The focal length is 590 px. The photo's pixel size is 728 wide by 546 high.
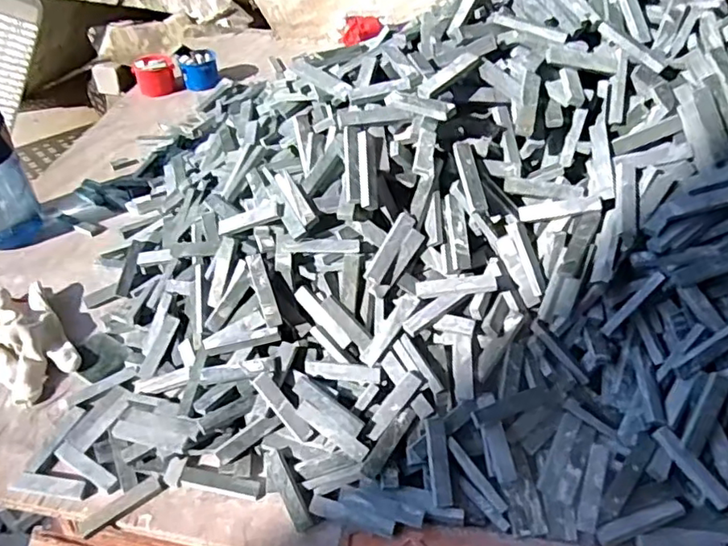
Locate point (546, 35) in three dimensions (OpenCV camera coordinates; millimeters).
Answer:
(148, -195, 489)

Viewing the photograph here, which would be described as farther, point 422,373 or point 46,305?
point 46,305

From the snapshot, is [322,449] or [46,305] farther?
[46,305]

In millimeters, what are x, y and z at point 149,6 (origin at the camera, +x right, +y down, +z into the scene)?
(-435, -541, 1163)

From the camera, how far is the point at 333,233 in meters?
0.49

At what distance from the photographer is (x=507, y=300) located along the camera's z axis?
482 millimetres

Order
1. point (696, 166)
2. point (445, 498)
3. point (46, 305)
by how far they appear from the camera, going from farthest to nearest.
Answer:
1. point (46, 305)
2. point (696, 166)
3. point (445, 498)

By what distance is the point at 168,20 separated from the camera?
1144 mm

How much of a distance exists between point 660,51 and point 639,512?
35.6 cm

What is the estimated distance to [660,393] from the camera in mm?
467

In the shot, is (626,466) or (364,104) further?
(364,104)

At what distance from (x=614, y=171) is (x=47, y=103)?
153.4 cm

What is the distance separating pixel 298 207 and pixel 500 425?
23.0cm

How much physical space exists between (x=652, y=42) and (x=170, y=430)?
0.50 m

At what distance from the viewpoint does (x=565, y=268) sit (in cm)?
47.0

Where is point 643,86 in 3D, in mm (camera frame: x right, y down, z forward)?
(230, -154, 499)

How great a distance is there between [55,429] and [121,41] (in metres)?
0.93

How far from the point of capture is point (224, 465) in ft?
1.52

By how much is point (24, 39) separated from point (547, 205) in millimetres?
1050

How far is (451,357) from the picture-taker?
0.48 m

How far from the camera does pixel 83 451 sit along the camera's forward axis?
45.5 cm

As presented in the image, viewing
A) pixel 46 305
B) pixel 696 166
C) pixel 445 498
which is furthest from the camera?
pixel 46 305

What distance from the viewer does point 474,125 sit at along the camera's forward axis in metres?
0.49
